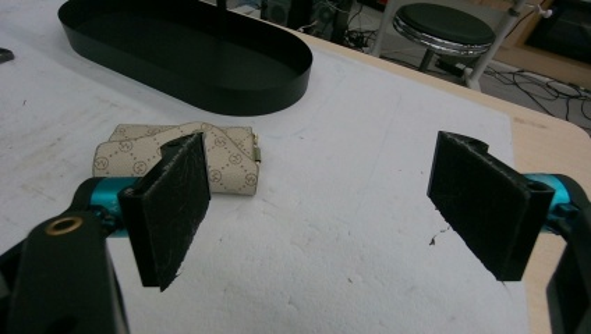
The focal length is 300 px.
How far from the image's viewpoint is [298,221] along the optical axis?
0.709 feet

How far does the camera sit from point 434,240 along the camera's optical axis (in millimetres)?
220

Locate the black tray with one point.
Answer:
(209, 77)

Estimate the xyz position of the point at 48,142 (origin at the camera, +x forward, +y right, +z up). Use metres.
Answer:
(0.232, -0.190, 0.019)

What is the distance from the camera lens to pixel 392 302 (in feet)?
0.602

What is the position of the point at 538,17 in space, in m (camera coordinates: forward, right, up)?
(1.946, 1.582, 0.975)

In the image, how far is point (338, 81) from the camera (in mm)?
361

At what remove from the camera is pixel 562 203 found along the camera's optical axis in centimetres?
7.7

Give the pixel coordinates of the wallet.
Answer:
(209, 163)

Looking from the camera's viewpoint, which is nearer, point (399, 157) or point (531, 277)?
point (531, 277)

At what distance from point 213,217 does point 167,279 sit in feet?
0.431

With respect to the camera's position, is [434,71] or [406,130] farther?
[434,71]

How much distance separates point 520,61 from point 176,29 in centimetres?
248.2

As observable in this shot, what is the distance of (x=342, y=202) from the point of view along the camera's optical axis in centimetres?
23.4

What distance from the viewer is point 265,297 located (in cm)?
17.6

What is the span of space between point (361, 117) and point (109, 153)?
23.0cm

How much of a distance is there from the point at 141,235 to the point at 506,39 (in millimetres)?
2638

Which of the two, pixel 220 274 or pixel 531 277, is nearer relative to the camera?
pixel 220 274

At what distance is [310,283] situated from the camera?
18.6 centimetres
